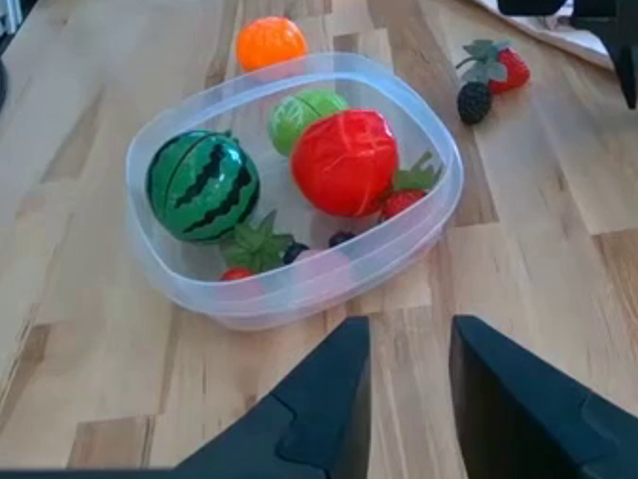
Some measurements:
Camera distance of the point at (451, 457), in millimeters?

245 mm

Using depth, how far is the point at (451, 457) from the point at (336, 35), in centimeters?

35.8 cm

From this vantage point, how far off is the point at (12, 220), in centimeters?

40.7 cm

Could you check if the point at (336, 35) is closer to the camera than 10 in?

no

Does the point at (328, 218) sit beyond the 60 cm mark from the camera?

no

